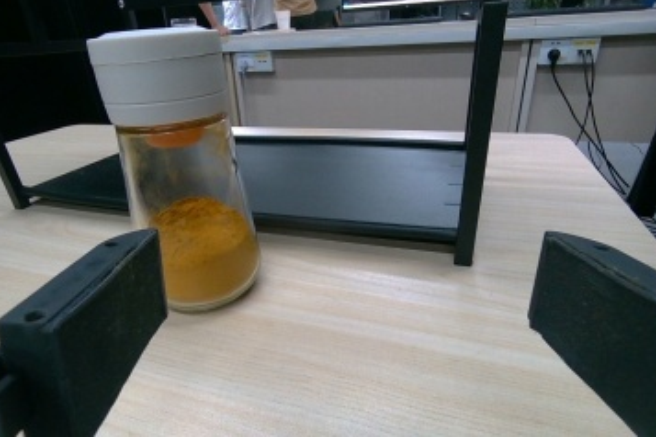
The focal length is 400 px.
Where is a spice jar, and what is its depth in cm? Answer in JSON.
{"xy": [158, 67], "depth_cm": 20.0}
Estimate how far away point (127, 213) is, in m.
0.418
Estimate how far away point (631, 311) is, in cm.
7.0
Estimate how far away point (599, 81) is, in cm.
135.6
